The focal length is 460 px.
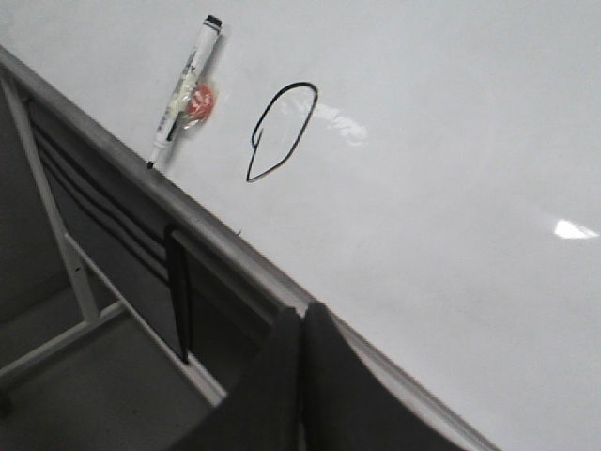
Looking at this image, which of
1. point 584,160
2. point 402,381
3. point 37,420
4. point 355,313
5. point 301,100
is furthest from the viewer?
point 37,420

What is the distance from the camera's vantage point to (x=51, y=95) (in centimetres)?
54.3

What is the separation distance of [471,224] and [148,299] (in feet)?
1.907

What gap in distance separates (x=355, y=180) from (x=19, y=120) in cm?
70.6

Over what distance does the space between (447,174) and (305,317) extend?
0.205m

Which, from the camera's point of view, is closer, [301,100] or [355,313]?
[355,313]

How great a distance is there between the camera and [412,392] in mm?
289

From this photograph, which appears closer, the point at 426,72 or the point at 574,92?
the point at 574,92

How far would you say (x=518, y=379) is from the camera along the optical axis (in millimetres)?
258

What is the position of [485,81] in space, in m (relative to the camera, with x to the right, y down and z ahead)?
(0.108, -0.080, 0.275)

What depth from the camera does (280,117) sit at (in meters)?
0.359

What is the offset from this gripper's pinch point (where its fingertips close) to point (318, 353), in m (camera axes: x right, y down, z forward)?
(0.002, -0.005, -0.029)

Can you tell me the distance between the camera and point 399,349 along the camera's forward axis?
0.296 m

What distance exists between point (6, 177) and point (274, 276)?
920 millimetres

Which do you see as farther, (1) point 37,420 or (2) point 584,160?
(1) point 37,420

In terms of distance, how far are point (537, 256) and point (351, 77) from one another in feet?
0.554

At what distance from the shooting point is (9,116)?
0.876m

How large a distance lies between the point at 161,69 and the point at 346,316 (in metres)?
0.293

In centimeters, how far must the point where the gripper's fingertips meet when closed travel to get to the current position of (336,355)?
3.1

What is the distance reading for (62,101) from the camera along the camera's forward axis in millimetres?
531

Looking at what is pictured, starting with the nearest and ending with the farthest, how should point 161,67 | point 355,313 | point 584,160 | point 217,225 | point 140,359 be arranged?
point 584,160 < point 355,313 < point 217,225 < point 161,67 < point 140,359

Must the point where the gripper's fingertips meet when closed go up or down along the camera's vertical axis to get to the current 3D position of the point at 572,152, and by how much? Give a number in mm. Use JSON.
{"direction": "up", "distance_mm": 65}

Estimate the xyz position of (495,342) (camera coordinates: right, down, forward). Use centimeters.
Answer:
(10.9, 7.2, 26.5)

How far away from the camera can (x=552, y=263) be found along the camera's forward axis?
25.1 cm

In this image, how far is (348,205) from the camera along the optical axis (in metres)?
0.322

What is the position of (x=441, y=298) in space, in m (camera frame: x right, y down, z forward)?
(0.084, 0.051, 0.282)

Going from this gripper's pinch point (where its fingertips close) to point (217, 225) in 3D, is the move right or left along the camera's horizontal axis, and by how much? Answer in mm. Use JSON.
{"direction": "left", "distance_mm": 74}
